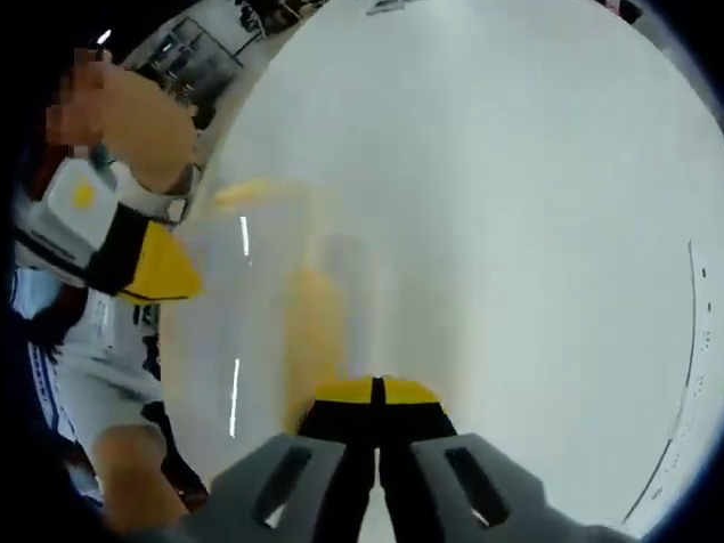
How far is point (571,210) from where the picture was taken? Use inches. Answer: 5.3 inches
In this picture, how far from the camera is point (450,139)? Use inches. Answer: 7.3 inches
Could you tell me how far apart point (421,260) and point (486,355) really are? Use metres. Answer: 0.085 metres
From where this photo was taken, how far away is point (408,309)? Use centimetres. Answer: 17.4 centimetres
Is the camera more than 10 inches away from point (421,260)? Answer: no
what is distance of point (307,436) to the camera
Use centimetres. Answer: 5.8 centimetres
